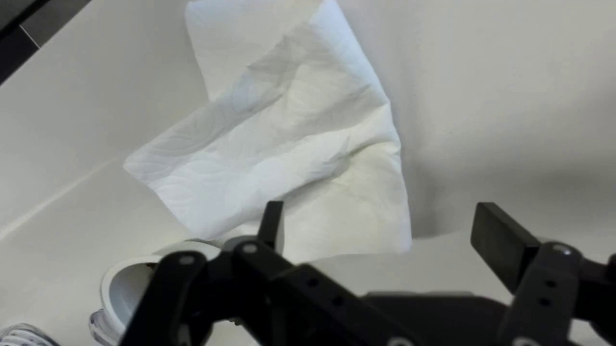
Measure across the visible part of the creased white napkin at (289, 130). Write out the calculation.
Real size: about 13.8 cm
Edges: (166, 130), (395, 130)
Apparent size = 395 - 166 = 229 px
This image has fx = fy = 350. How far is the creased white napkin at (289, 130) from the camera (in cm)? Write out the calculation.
Depth = focal length * real size / apparent size = 350 * 13.8 / 229 = 21.1 cm
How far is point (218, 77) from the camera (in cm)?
23.7
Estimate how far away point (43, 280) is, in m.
0.429
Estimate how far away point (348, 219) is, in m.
0.277
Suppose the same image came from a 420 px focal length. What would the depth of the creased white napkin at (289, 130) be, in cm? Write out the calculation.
Depth = focal length * real size / apparent size = 420 * 13.8 / 229 = 25.3 cm
